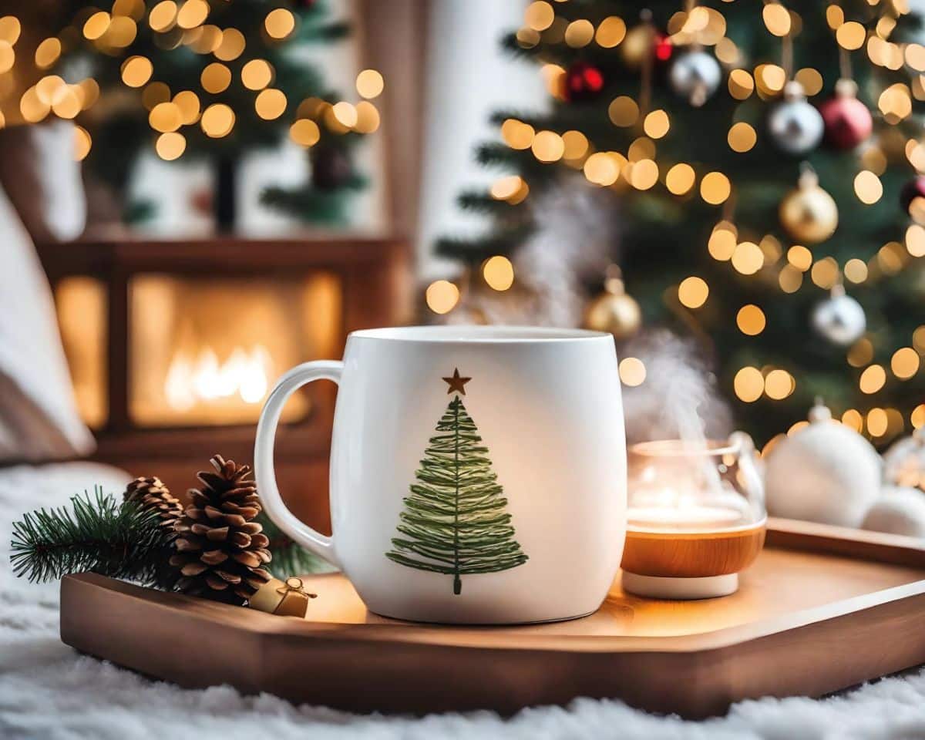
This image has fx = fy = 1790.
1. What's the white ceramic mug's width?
4.4 inches
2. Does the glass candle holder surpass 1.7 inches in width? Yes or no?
yes
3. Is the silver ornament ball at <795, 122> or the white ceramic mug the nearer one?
the white ceramic mug
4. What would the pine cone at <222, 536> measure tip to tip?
2.1 inches
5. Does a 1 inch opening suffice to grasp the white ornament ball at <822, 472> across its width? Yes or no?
no
